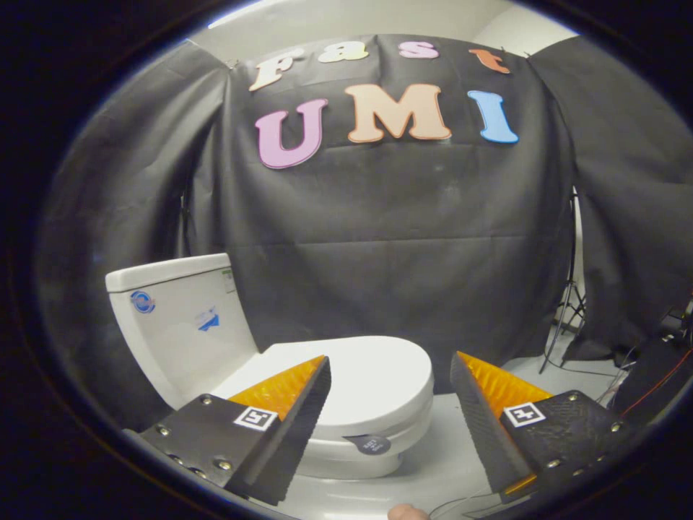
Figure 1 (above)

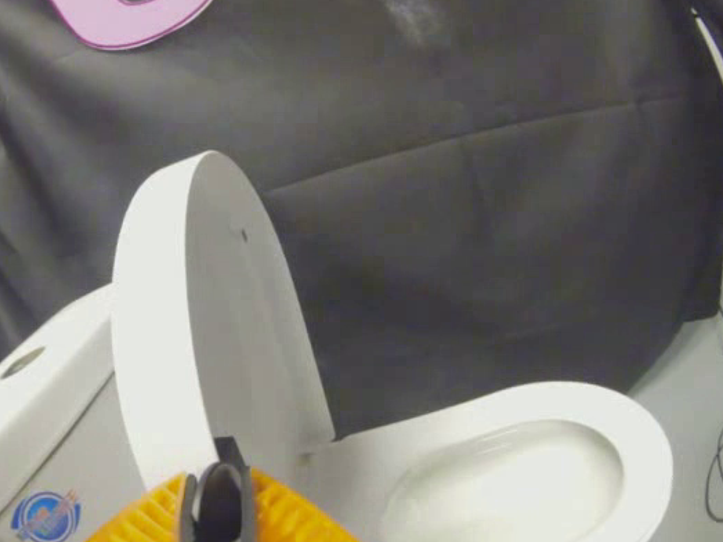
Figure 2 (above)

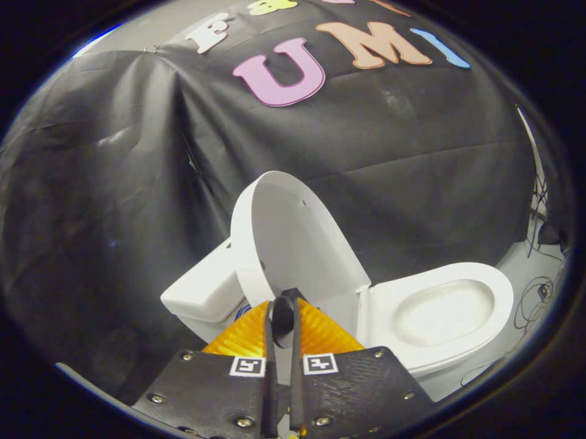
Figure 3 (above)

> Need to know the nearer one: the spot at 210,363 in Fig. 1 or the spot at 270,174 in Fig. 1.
the spot at 210,363 in Fig. 1
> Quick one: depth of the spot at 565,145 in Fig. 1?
0.563 m
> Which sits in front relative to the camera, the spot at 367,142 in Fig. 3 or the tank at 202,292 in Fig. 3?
the tank at 202,292 in Fig. 3
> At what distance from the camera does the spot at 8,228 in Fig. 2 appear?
0.506 m
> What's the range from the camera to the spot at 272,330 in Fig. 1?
0.886 m
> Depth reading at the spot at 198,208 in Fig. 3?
0.566 m
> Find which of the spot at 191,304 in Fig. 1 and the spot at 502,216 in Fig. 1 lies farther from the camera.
the spot at 502,216 in Fig. 1
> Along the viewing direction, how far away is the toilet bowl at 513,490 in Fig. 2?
0.469 m
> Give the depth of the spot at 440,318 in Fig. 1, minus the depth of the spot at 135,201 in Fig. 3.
0.359 m
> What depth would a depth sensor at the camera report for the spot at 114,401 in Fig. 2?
0.281 m
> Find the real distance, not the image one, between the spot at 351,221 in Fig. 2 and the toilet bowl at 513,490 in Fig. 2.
0.493 m
